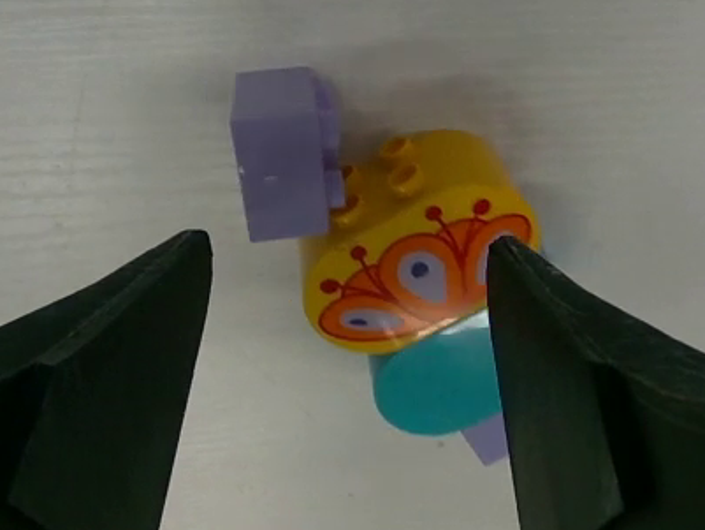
The lateral shift required before the jaws line up with the lilac brick at (283,110) is 0.014 m left.
In the gripper's forward direction, the gap from the tips to the lilac brick at (283,110) measures 0.027 m.
